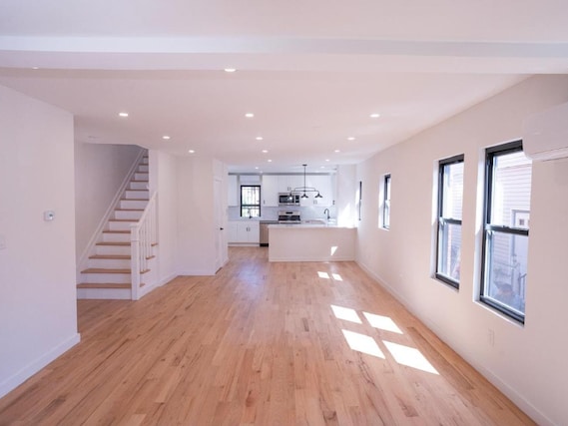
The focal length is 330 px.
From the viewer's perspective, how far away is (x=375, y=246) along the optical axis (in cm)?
628

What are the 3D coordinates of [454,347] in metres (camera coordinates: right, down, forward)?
(1.73, 1.36, 3.24)

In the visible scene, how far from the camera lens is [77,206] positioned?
5.50 m

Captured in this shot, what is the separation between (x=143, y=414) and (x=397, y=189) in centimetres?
428

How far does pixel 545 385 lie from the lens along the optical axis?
2.10m

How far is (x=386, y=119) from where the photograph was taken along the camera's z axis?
11.5 ft

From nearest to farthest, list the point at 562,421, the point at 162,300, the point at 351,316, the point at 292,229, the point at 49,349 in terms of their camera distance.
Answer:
the point at 562,421 → the point at 49,349 → the point at 351,316 → the point at 162,300 → the point at 292,229

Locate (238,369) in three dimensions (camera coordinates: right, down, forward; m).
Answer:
(-0.41, 1.42, 2.97)

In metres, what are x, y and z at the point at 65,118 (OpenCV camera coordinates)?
(-2.18, -0.95, 3.34)

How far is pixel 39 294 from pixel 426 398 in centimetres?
343

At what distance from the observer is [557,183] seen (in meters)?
2.04

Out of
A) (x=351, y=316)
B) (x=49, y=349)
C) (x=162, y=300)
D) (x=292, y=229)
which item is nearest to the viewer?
(x=49, y=349)

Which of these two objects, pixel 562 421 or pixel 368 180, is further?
pixel 368 180

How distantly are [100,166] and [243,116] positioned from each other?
4.02m

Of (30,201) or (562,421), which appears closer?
(562,421)

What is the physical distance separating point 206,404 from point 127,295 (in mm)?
3284

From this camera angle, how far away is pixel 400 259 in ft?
16.1

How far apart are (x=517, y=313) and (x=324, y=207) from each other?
346 inches

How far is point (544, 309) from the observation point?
2.13 metres

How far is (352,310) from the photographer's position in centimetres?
448

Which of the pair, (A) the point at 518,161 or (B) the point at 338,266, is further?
(B) the point at 338,266

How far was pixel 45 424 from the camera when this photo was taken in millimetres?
2293

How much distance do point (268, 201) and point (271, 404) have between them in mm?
8737
